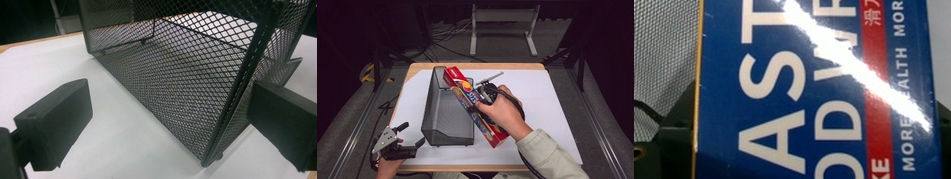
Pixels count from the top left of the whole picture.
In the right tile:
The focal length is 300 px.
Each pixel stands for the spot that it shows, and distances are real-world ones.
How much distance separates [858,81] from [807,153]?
21mm

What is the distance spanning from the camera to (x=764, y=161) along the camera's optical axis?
0.071 m

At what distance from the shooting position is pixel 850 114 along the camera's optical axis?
72mm

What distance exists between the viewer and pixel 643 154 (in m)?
0.070

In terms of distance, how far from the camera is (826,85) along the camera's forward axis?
0.239 feet

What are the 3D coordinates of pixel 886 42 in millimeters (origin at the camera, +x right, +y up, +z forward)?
(23, 12, 74)

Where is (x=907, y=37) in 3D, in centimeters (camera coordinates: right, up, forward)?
(2.8, 1.3, 7.5)

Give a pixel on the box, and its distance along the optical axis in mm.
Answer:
(813,74), 73 mm

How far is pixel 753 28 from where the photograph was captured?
0.075 metres

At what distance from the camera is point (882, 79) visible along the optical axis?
0.073 m

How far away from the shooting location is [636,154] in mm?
72

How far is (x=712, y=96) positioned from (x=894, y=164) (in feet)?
0.150

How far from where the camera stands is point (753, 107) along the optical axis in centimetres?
7.2

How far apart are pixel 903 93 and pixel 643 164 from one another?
6.2 centimetres
